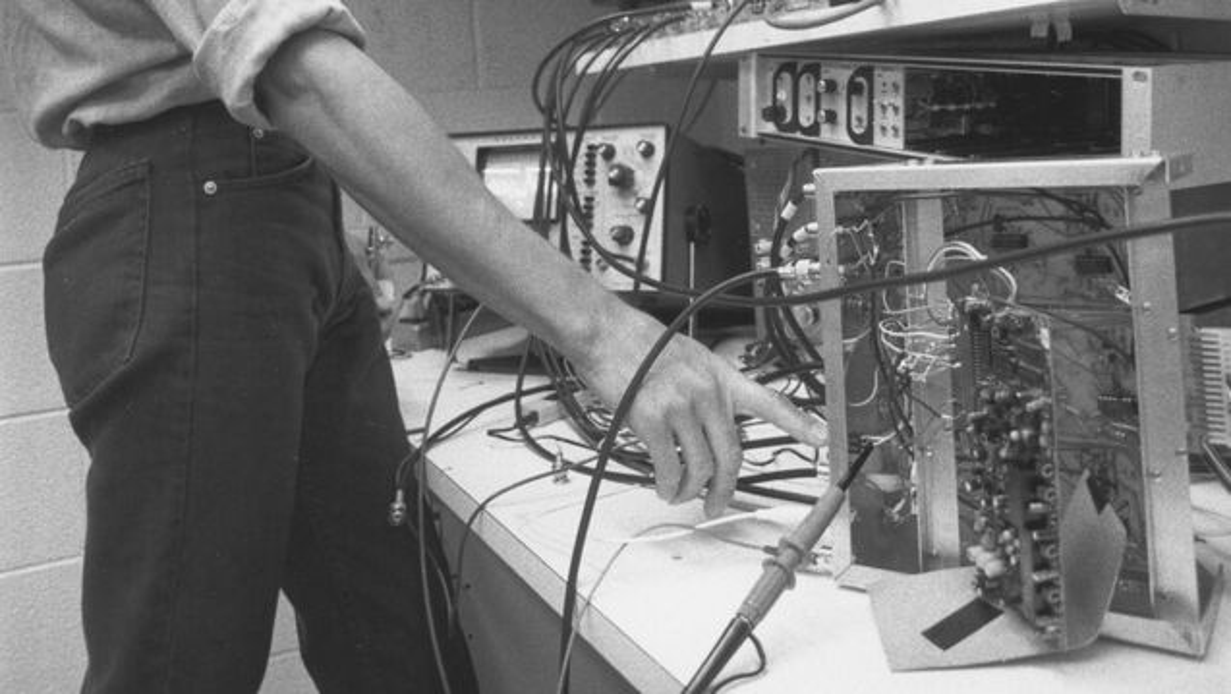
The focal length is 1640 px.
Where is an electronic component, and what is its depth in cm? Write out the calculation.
Pixel: (1021, 389)
Endpoints: (924, 165), (1121, 636)
Apparent size = sqrt((1121 - 924)**2 + (636 - 165)**2) = 511 px
Actual size ~ 31.0 cm
Depth = focal length * actual size / apparent size = 1640 * 31.0 / 511 = 99.5 cm
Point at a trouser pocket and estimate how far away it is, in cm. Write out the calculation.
Pixel: (97, 279)
Endpoints: (72, 406), (114, 169)
Apparent size = sqrt((114 - 72)**2 + (406 - 169)**2) = 241 px
Actual size ~ 17.8 cm
Depth = focal length * actual size / apparent size = 1640 * 17.8 / 241 = 121.1 cm
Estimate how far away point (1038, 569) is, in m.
0.963
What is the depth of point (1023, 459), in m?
0.973
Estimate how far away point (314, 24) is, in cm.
110.9
